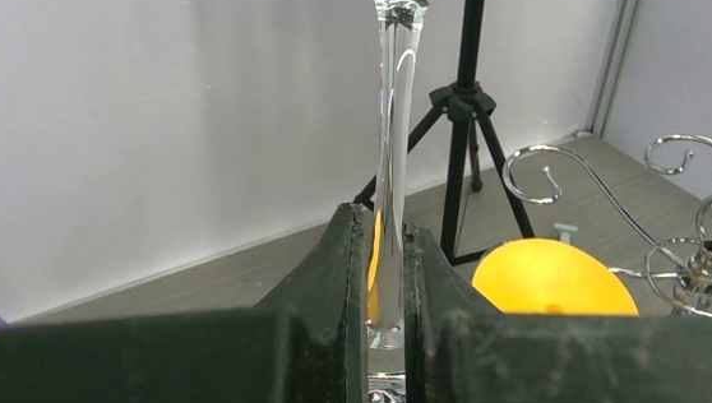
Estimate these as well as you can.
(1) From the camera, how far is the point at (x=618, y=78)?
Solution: 96 centimetres
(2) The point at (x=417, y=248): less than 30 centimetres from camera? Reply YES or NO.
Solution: YES
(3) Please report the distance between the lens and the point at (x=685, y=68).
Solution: 84 centimetres
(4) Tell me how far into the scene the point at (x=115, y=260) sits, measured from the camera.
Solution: 72 centimetres
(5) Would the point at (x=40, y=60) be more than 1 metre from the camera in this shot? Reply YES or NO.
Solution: NO
